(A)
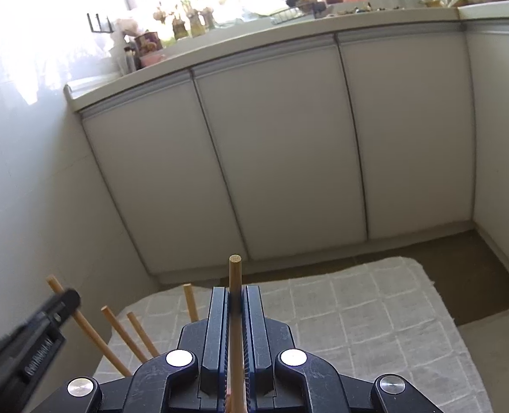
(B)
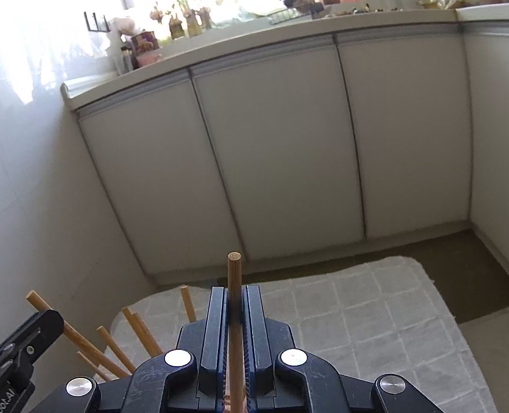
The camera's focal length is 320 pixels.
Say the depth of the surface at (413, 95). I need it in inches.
Roughly 29.8 in
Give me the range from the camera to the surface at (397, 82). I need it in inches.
Roughly 29.4 in
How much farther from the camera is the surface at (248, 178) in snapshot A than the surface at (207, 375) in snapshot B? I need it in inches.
32.9 in
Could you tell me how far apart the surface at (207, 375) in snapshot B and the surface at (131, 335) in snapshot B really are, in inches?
Roughly 21.2 in
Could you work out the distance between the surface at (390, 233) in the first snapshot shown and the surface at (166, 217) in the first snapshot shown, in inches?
Roughly 28.1 in
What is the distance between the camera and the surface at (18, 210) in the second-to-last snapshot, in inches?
Roughly 22.8 in
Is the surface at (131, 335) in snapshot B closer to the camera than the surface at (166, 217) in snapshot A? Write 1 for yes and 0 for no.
1
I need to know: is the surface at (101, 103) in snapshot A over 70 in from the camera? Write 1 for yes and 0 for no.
0
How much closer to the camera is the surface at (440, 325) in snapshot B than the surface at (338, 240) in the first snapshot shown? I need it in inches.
23.2 in
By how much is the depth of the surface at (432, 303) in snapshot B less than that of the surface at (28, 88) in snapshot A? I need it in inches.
8.4 in
